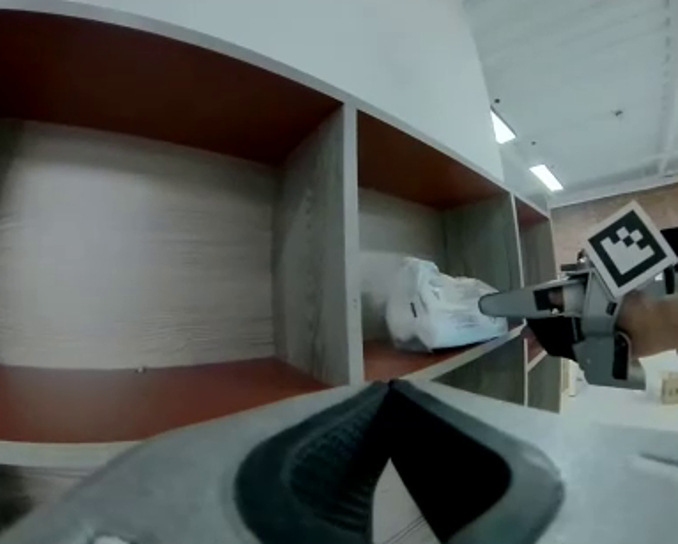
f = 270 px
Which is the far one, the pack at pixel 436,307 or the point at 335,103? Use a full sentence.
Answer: Between the point at 335,103 and the pack at pixel 436,307, the one that lies farther from the camera is the pack at pixel 436,307.
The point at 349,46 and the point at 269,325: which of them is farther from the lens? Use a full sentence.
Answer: Of the point at 349,46 and the point at 269,325, the more distant from the viewpoint is the point at 349,46.
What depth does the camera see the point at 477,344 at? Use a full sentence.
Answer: Relative to the camera, the point at 477,344 sits at a depth of 25.6 centimetres.
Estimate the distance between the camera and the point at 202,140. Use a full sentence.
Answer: The point at 202,140 has a depth from the camera of 22.4 centimetres.
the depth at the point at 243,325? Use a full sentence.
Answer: The distance between the lens and the point at 243,325 is 25.3 centimetres.
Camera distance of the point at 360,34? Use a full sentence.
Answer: The camera's distance to the point at 360,34 comes out to 37.3 centimetres.
